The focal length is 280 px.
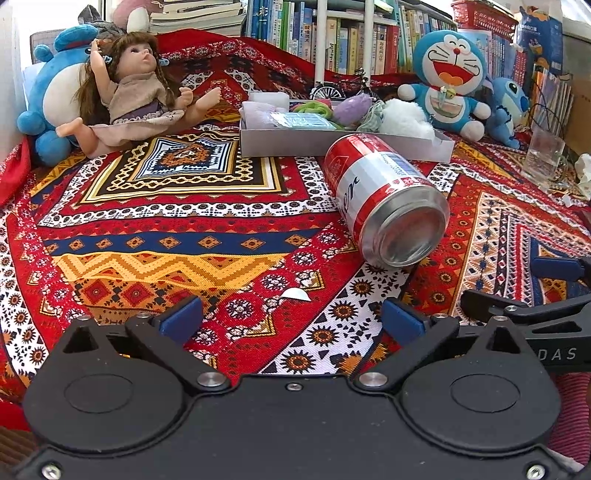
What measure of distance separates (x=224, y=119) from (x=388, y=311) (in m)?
0.450

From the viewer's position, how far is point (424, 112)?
51.0 centimetres

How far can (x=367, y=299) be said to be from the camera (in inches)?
6.35

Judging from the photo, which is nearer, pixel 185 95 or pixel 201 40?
pixel 185 95

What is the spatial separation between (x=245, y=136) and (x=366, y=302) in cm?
23.1

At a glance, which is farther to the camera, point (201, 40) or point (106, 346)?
point (201, 40)

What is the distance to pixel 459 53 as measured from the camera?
392 mm

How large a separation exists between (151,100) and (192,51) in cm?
16.5

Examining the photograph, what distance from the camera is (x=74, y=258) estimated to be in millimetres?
169

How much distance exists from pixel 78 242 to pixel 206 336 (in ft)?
0.508

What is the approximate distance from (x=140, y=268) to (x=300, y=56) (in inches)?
21.49

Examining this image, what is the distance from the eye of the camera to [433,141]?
33.0 centimetres

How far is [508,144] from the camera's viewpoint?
520 millimetres

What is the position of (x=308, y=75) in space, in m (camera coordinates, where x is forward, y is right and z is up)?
(0.523, 0.032, 0.339)

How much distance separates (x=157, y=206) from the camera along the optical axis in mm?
230

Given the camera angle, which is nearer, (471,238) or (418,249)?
(418,249)

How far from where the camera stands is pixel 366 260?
172 mm

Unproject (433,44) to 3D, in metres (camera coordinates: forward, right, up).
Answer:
(0.409, 0.284, 0.382)

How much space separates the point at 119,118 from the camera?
32.4 centimetres

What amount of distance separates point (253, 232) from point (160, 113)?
11.33 inches

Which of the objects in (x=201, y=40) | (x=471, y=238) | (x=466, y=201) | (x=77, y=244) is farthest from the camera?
(x=201, y=40)

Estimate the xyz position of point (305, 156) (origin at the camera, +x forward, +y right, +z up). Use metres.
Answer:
(0.323, 0.014, 0.092)

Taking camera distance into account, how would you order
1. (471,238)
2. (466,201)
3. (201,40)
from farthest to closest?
(201,40) > (466,201) > (471,238)
